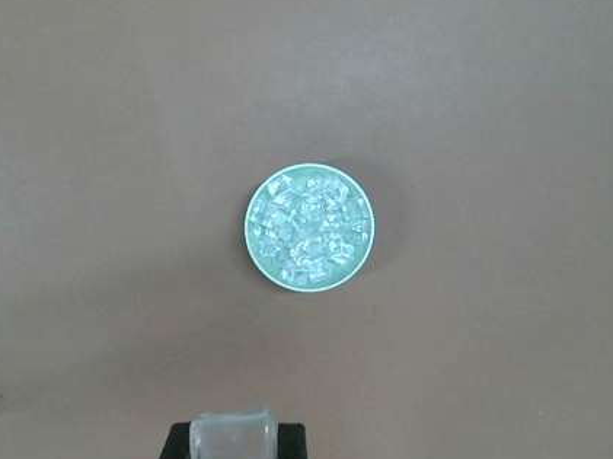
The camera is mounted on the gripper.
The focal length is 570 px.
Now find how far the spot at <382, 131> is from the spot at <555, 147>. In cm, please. 19.2
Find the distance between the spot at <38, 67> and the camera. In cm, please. 60.0
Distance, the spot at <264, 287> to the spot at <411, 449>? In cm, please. 27.0
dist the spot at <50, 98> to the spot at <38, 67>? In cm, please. 3.4
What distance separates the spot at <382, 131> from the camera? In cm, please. 62.6
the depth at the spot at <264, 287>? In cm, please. 64.6
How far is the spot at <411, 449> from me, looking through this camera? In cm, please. 68.3
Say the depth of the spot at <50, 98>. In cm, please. 60.5
